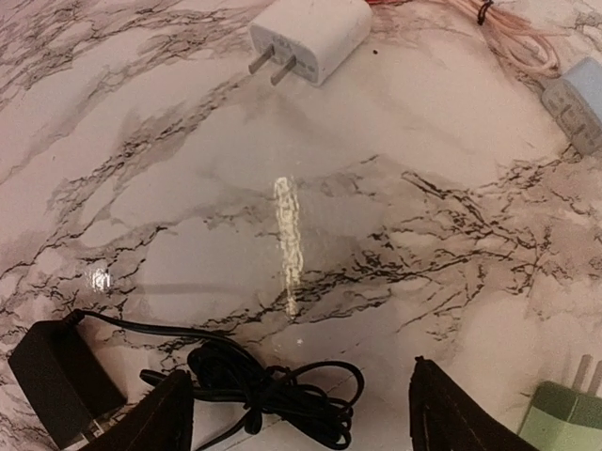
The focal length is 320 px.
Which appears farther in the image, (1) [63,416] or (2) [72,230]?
(2) [72,230]

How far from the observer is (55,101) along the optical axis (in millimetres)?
159

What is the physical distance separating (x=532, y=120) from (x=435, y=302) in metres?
0.11

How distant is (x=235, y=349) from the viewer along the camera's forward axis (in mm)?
119

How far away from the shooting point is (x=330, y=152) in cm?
13.5

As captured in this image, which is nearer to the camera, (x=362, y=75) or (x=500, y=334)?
(x=500, y=334)

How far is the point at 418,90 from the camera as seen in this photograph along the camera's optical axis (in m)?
0.14

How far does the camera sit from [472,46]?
0.14 metres

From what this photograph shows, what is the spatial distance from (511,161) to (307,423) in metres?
0.14

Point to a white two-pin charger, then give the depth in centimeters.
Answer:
(310,38), 11.9 centimeters

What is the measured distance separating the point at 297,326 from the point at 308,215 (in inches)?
1.73

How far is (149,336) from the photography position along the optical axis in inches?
4.86

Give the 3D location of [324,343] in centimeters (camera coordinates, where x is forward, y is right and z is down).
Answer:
(11.8, 1.2, 4.6)

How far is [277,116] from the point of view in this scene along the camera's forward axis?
14.1cm

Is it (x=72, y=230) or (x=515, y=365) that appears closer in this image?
(x=515, y=365)

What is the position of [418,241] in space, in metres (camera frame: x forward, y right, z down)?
(0.124, 0.050, 0.008)

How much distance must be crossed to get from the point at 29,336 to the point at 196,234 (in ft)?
0.30

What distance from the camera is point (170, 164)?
0.14 m
